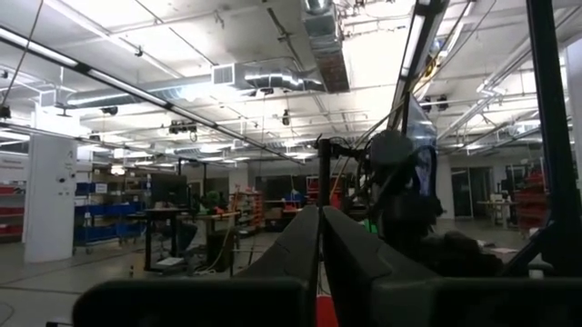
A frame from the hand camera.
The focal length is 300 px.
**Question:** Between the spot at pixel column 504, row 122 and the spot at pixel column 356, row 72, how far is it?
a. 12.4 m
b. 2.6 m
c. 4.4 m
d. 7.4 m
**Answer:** b

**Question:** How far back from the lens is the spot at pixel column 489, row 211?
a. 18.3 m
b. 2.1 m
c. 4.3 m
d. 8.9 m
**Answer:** c

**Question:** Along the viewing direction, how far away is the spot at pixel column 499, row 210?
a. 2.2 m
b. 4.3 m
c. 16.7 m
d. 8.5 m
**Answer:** b

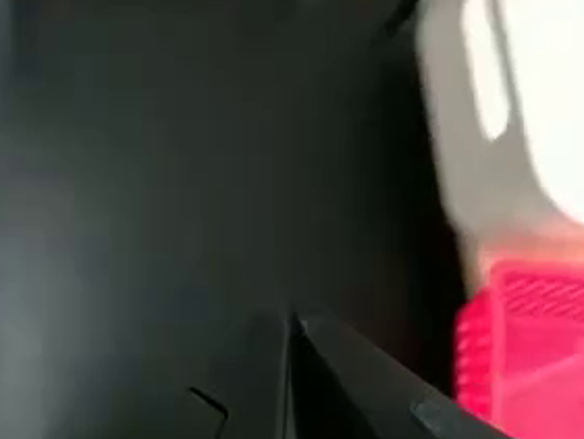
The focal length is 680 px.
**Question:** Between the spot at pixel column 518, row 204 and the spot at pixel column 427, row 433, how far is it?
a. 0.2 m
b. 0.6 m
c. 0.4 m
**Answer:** a

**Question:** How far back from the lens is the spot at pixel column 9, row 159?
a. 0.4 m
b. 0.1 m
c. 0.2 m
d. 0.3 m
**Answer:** d

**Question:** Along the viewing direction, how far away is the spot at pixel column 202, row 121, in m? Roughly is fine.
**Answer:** 0.3 m

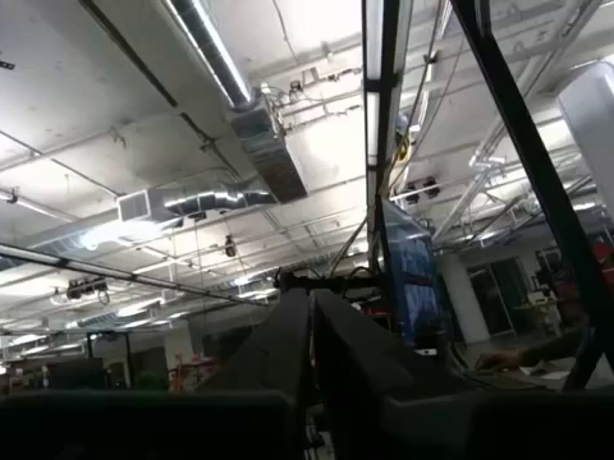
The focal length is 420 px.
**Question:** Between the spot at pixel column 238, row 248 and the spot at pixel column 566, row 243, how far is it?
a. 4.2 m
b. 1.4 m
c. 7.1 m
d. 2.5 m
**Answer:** a

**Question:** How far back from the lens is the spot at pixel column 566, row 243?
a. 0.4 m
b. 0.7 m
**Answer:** b

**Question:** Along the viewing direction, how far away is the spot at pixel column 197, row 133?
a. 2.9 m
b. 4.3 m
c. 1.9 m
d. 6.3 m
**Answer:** a

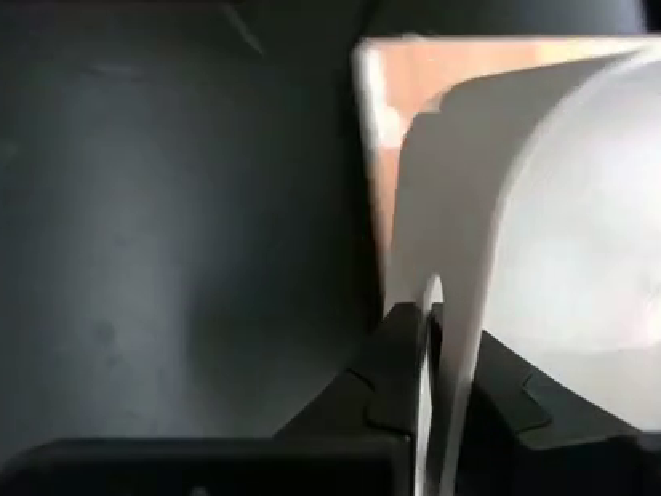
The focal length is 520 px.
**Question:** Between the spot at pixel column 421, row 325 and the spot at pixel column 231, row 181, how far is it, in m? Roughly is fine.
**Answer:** 0.2 m

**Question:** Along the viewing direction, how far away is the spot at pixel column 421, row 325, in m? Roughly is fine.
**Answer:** 0.1 m

